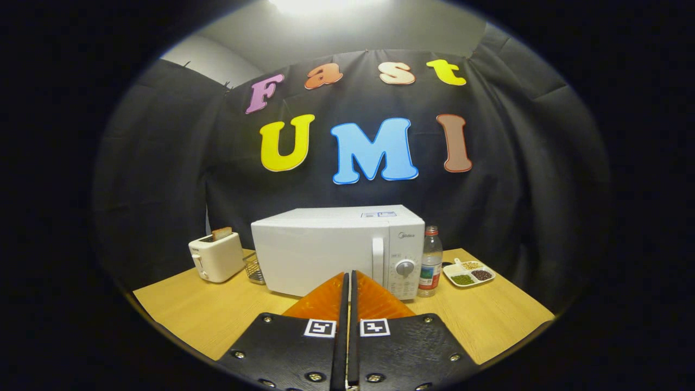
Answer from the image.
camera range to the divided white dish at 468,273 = 41.3 cm.
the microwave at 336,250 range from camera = 33.7 cm.
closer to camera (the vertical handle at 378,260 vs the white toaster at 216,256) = The vertical handle.
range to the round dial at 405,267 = 32.0 cm.
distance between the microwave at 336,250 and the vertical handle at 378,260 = 8.4 cm.
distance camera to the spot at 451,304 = 30.5 cm.
